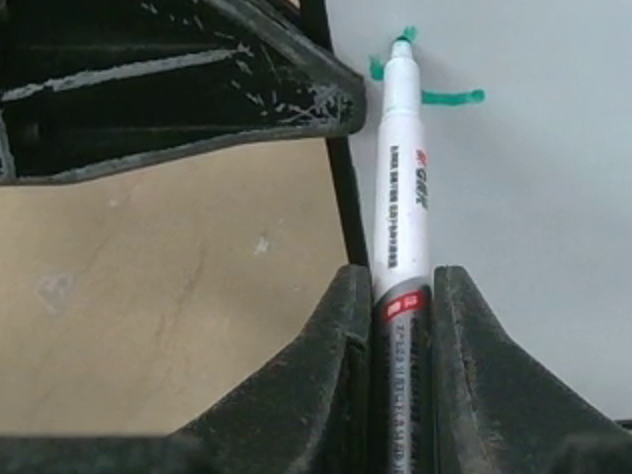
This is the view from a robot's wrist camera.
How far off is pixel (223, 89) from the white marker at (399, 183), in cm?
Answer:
About 5 cm.
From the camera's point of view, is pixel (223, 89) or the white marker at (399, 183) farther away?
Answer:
Pixel (223, 89).
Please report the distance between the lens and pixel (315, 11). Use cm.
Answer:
About 20 cm.
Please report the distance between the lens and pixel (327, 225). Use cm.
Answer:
About 35 cm.
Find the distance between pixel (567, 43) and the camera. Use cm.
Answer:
About 20 cm.
